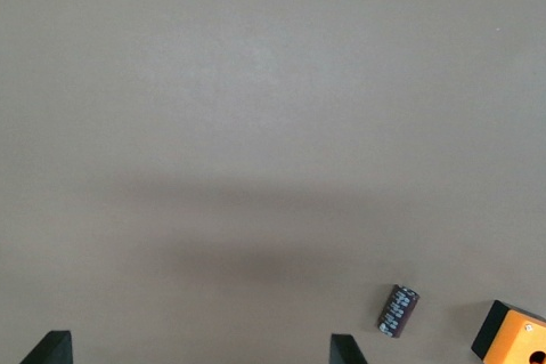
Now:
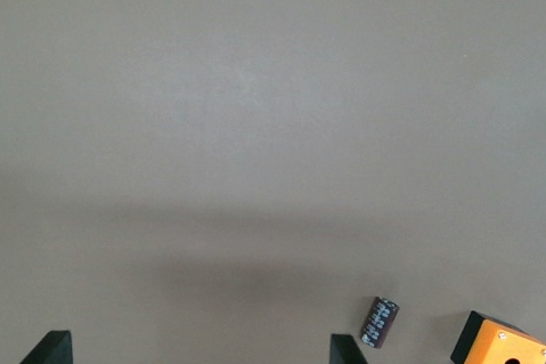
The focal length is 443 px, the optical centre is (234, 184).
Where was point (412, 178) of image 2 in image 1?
[436, 161]
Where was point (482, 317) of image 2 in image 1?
[507, 307]
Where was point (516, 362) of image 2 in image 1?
[543, 355]
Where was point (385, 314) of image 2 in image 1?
[405, 303]
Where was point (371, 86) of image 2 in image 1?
[394, 62]
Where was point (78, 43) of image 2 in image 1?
[83, 16]
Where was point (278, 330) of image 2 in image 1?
[292, 317]
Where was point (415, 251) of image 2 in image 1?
[437, 238]
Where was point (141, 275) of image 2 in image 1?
[151, 260]
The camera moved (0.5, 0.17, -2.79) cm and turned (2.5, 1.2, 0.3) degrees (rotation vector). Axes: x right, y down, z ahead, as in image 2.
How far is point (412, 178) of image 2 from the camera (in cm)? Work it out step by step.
In image 1: (436, 161)
Lens distortion: small
Corrected for the turn = (436, 161) rotated by (-2.5, -1.2, -0.3) degrees = (425, 179)
Disparity in x = 425 - 412 = 13 px
Pixels from centre = 425 - 234 = 191 px
Depth = (focal length * move right - pixels from centre * move ahead) / disparity = (443 * 0.5 - 191 * (-2.79)) / 13 = (221.5 - (-532.89)) / 13 = 754.39 / 13 = 58.0 cm
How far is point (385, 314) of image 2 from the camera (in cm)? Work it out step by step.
In image 1: (405, 303)
Lens distortion: small
Corrected for the turn = (405, 303) rotated by (-2.5, -1.2, -0.3) degrees = (397, 322)
Disparity in x = 397 - 385 = 12 px
Pixels from centre = 397 - 234 = 163 px
Depth = (focal length * move right - pixels from centre * move ahead) / disparity = (443 * 0.5 - 163 * (-2.79)) / 12 = (221.5 - (-454.77)) / 12 = 676.27 / 12 = 56.4 cm
